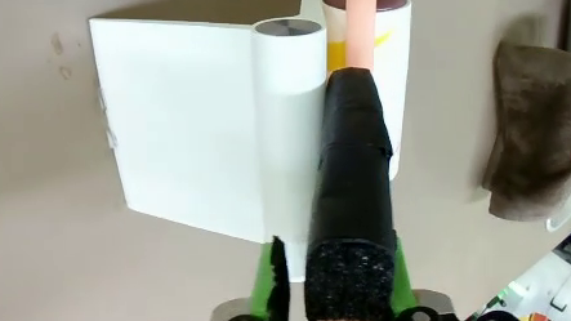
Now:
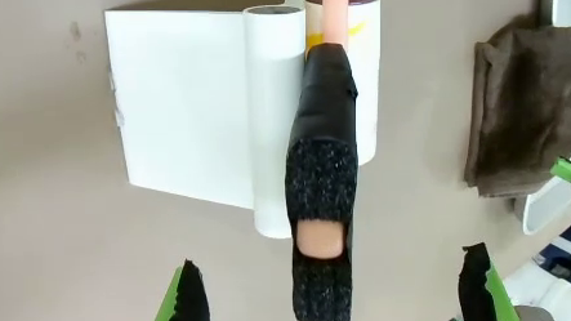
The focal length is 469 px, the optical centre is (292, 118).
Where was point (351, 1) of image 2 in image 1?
[378, 8]
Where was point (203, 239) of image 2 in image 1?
[210, 259]
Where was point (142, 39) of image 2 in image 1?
[132, 53]
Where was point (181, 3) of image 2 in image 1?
[178, 5]
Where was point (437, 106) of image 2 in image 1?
[463, 104]
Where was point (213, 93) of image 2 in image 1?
[216, 118]
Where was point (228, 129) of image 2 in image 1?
[235, 159]
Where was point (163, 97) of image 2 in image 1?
[159, 119]
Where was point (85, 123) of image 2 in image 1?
[74, 145]
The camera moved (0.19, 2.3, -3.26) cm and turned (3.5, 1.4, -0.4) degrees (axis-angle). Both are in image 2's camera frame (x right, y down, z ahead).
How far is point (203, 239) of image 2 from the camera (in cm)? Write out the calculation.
In image 1: (210, 259)
Lens distortion: too large to triangulate
Depth by eye ≈ 30.8 cm
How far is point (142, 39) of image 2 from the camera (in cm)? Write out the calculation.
In image 1: (132, 53)
Lens distortion: too large to triangulate
Depth by eye ≈ 22.5 cm
